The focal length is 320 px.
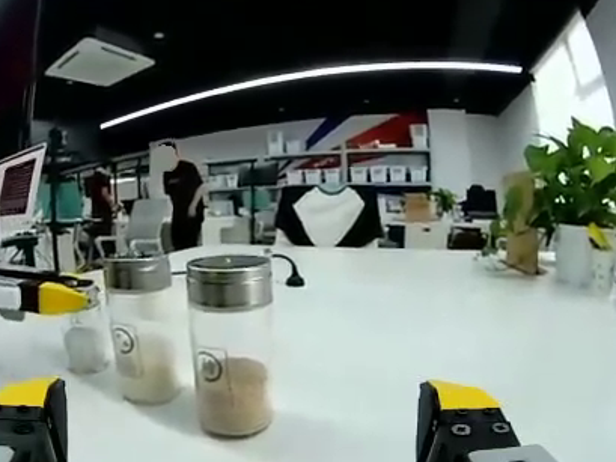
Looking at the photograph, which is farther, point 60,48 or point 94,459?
point 60,48

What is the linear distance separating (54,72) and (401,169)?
4937 millimetres

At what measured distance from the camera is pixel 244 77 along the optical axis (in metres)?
3.944

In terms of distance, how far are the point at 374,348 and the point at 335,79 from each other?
4.934 m

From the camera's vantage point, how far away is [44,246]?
60.59 inches

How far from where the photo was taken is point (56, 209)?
1.464 meters

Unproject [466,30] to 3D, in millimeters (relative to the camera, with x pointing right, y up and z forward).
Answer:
(1899, 2182, 2713)

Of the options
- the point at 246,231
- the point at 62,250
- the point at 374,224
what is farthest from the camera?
the point at 246,231

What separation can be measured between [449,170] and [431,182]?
1.249ft

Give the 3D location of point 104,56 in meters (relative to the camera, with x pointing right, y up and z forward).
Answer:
(-1.864, 1.764, 2.284)

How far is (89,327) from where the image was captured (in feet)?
0.781

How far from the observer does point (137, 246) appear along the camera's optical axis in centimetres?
226.7

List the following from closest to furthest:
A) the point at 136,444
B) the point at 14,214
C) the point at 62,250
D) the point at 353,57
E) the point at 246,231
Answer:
the point at 136,444 → the point at 14,214 → the point at 62,250 → the point at 353,57 → the point at 246,231

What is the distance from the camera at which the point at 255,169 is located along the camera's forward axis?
4.081 meters

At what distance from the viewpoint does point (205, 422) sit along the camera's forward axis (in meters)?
0.184

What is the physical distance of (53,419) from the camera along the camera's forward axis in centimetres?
6.3

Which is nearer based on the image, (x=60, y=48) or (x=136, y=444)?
(x=136, y=444)

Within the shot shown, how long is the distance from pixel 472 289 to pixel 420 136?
4.841m

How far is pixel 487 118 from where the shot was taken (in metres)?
4.551

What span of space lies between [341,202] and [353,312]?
100.0 cm

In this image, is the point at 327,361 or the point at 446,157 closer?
the point at 327,361

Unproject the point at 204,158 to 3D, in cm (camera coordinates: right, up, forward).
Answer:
(-181.4, 130.9, 534.8)

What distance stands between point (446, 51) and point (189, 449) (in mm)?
4349
